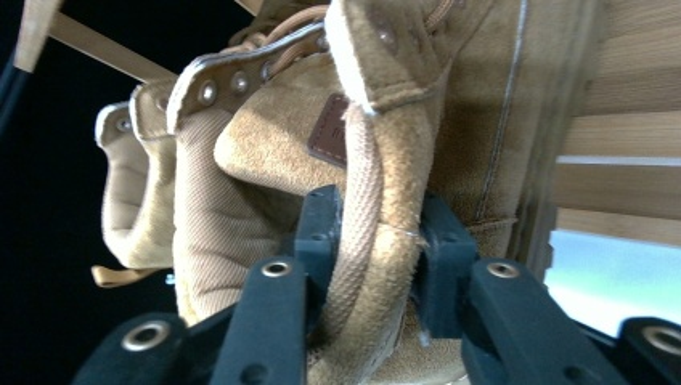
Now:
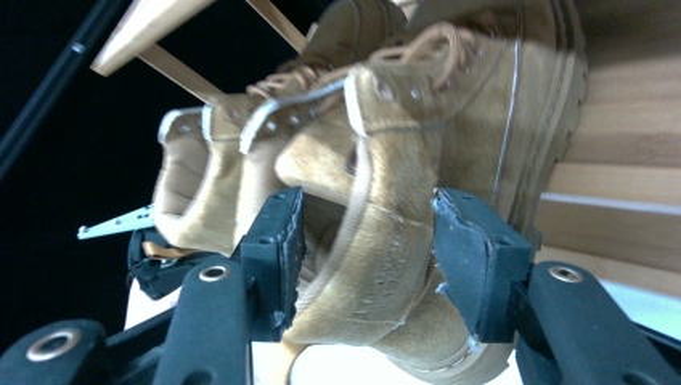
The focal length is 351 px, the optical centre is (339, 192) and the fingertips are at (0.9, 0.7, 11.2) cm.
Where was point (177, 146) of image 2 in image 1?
[119, 148]
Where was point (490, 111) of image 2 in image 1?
[490, 57]
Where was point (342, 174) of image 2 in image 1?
[303, 158]
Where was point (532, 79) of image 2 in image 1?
[544, 12]
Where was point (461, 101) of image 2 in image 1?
[454, 46]
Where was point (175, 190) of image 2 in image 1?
[126, 199]
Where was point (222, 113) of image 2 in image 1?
[152, 103]
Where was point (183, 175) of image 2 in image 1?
[133, 181]
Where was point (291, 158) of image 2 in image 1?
[233, 138]
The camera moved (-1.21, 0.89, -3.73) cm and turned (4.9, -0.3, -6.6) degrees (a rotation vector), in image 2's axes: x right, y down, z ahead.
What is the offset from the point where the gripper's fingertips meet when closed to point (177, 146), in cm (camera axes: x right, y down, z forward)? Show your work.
In image 1: (119, 148)
Lens distortion: small
Without the rotation = (119, 148) rotated by (-4.9, 0.3, 6.6) degrees = (128, 154)
Disparity in x = 128 - 177 = -49 px
Pixels from centre = 128 - 339 = -211 px
Depth = (focal length * move right - pixels from centre * move ahead) / disparity = (351 * (-1.21) - (-211) * (-3.73)) / (-49) = (-424.71 - 787.03) / (-49) = -1211.74 / (-49) = 24.7 cm
Right of the camera = (x - centre x) * depth / focal length = (177 - 339) * 24.7 / 351 = -11.4 cm
Down from the camera = (y - centre y) * depth / focal length = (146 - 192) * 24.7 / 351 = -3.2 cm
Offset = (right, down, depth) - fingertips = (-11.4, -3.2, 24.7) - (0.9, 0.7, 11.2) = (-12.3, -3.9, 13.5) cm
Would the fingertips close on that exact spot? no
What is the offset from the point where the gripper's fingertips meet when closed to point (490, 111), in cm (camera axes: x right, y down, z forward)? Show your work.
In image 1: (490, 57)
Lens distortion: small
Without the rotation = (490, 57) rotated by (-4.9, 0.3, 6.6) degrees = (501, 108)
Disparity in x = 501 - 490 = 11 px
Pixels from centre = 501 - 339 = 162 px
Depth = (focal length * move right - pixels from centre * move ahead) / disparity = (351 * (-1.21) - 162 * (-3.73)) / 11 = (-424.71 - (-604.26)) / 11 = 179.55 / 11 = 16.3 cm
Right of the camera = (x - centre x) * depth / focal length = (490 - 339) * 16.3 / 351 = 7.0 cm
Down from the camera = (y - centre y) * depth / focal length = (111 - 192) * 16.3 / 351 = -3.8 cm
Offset = (right, down, depth) - fingertips = (7.0, -3.8, 16.3) - (0.9, 0.7, 11.2) = (6.1, -4.5, 5.1) cm
Would the fingertips close on that exact spot? no
